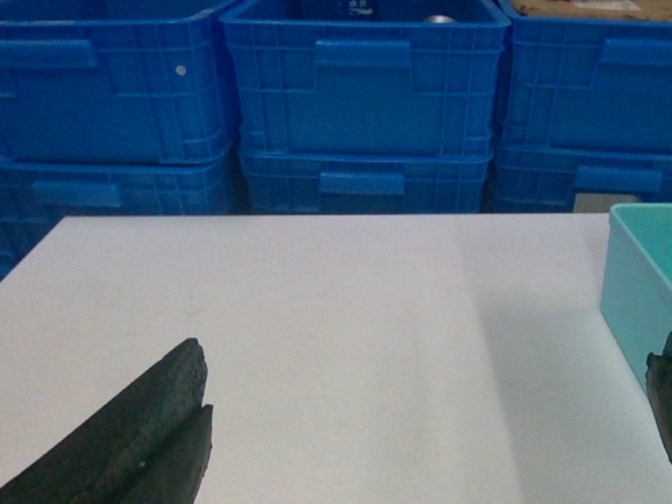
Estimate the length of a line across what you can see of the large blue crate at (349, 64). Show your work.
Real size ≈ 28.5 cm
Edges: (236, 64), (497, 64)
Size in the image = 497 - 236 = 261 px
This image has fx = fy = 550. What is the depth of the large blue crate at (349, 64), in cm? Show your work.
Depth = focal length * real size / size in the image = 550 * 28.5 / 261 = 60.1 cm
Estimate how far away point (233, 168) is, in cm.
67.2
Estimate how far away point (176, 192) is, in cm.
62.6
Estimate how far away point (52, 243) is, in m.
0.574
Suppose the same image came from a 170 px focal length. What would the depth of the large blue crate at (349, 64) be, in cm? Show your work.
Depth = focal length * real size / size in the image = 170 * 28.5 / 261 = 18.6 cm
